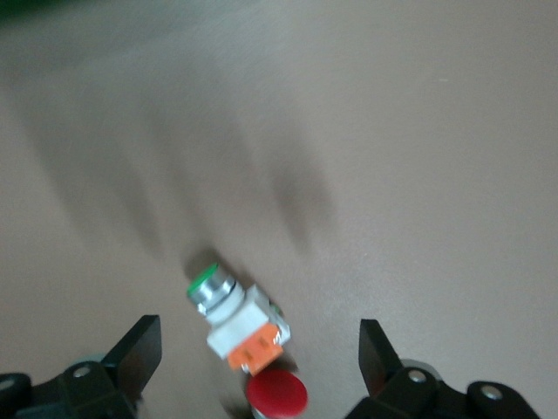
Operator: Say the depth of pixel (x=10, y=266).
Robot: Roughly 8.2 inches.
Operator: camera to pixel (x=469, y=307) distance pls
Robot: Roughly 8.8 inches.
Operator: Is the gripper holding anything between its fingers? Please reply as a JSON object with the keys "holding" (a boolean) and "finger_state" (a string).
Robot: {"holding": false, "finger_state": "open"}
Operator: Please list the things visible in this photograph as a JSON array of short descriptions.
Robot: ["component with a green-rimmed metallic end, a white body and an orange section", "round red cap", "two black gripper fingers", "plain light greyish surface", "dark green area in the upper left corner"]
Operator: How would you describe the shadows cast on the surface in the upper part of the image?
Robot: The shadows in the upper part of the image are soft, diffuse and overlapping.
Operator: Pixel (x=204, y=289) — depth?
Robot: Roughly 7.4 inches.
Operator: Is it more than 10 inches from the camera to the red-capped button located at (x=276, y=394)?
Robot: No.
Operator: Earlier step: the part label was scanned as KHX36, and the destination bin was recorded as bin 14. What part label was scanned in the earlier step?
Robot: The part label scanned in the earlier step was KHX36.
